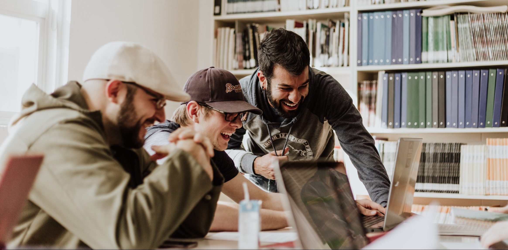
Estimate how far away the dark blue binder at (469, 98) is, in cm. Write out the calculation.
Edges: (468, 70), (468, 127)
True size ≈ 34.4 cm
Size in the image = 127 - 70 = 57 px
Focal length ≈ 430 px
Distance = focal length * true size / size in the image = 430 * 34.4 / 57 = 259.5 cm
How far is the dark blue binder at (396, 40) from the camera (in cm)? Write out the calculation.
Edges: (397, 10), (396, 64)
True size ≈ 33.8 cm
Size in the image = sqrt((397 - 396)^2 + (64 - 10)^2) = 54 px
Distance = focal length * true size / size in the image = 430 * 33.8 / 54 = 269.1 cm
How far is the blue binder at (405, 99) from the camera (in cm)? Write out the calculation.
Edges: (406, 72), (405, 127)
True size ≈ 34.4 cm
Size in the image = sqrt((406 - 405)^2 + (127 - 72)^2) = 55 px
Distance = focal length * true size / size in the image = 430 * 34.4 / 55 = 268.9 cm
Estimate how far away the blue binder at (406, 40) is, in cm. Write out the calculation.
Edges: (406, 9), (405, 63)
True size ≈ 34.0 cm
Size in the image = sqrt((406 - 405)^2 + (63 - 9)^2) = 54 px
Distance = focal length * true size / size in the image = 430 * 34.0 / 54 = 270.7 cm
